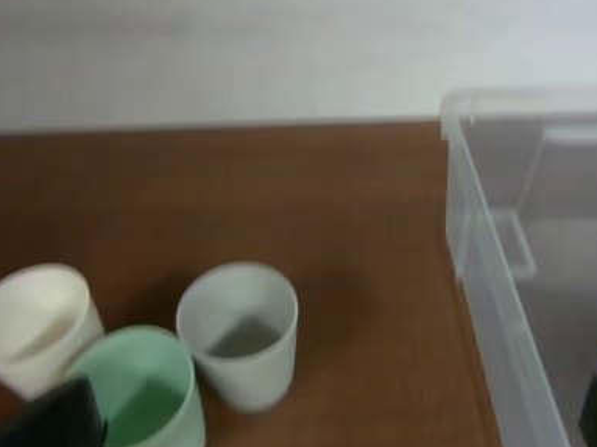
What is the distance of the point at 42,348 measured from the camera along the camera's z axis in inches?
15.14

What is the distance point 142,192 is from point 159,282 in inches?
5.32

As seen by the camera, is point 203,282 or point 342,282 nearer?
point 203,282

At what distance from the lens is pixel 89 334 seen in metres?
0.345

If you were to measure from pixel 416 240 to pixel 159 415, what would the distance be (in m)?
0.265

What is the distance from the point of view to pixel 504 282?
0.263m

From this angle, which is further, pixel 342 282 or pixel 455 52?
pixel 455 52

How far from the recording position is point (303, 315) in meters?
0.426

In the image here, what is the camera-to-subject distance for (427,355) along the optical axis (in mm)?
386

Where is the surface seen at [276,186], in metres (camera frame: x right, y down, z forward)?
(-0.022, -0.040, 0.550)

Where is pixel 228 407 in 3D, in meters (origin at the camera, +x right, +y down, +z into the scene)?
(-0.050, 0.133, 0.373)

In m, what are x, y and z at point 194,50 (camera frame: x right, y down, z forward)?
(-0.117, -0.196, 0.585)

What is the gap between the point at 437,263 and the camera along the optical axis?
45.2 centimetres

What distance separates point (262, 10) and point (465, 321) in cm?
38.4

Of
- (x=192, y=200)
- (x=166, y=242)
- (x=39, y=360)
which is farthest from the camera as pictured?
(x=192, y=200)

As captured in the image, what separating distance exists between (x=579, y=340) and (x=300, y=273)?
0.238 metres

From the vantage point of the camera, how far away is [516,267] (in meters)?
0.436

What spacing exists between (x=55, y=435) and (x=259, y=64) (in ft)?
1.807

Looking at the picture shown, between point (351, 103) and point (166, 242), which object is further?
point (351, 103)

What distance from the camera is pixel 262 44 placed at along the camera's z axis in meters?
0.574

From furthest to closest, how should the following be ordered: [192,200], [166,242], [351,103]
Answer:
[351,103] > [192,200] > [166,242]

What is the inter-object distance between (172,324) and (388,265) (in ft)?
0.635

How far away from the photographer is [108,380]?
0.334m
